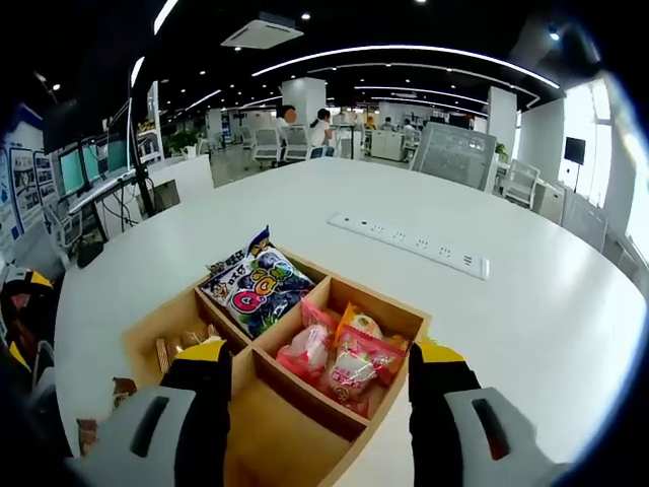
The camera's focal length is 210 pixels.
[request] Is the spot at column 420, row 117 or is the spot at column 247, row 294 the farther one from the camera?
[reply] spot at column 420, row 117
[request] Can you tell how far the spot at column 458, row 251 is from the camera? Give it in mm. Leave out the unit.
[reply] 310
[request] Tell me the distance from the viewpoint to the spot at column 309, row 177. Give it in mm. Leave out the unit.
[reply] 681
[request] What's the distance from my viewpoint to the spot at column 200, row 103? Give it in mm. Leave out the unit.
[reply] 4327
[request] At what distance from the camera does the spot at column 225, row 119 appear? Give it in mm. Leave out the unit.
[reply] 4762
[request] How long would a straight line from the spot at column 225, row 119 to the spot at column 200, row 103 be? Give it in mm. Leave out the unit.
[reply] 1002
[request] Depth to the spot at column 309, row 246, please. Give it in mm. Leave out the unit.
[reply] 330
